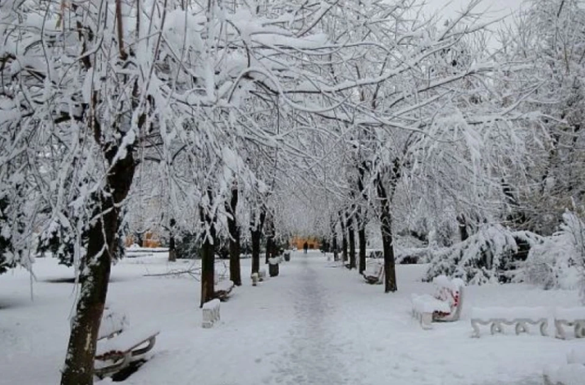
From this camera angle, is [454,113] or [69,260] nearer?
[454,113]

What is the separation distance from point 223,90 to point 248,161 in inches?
97.5

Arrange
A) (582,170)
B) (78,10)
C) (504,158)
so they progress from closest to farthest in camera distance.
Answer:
(78,10), (582,170), (504,158)

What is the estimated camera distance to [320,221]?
24953mm

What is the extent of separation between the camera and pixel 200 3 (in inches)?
206

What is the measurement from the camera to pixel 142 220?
69.9 feet

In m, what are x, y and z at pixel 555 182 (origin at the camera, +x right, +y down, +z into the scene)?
(6.53, -0.26, 12.48)

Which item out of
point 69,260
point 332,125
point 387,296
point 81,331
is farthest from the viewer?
point 69,260

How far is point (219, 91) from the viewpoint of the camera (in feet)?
12.8

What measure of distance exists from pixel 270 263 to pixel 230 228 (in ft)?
31.7

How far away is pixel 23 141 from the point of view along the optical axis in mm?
4770

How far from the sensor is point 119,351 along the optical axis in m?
7.15

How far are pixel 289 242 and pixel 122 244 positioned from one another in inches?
1711

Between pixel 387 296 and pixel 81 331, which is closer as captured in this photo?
pixel 81 331

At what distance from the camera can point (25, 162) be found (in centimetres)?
481

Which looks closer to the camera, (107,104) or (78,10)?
(107,104)

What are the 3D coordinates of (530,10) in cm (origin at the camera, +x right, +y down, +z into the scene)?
(834, -637, 1762)

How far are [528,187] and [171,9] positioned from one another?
9878 millimetres

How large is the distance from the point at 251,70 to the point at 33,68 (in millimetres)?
2228

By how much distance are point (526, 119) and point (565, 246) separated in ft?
23.5

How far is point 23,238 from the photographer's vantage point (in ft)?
13.6

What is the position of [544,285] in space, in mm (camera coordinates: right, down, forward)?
(8152, 2997, 16266)

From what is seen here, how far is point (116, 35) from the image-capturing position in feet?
13.0
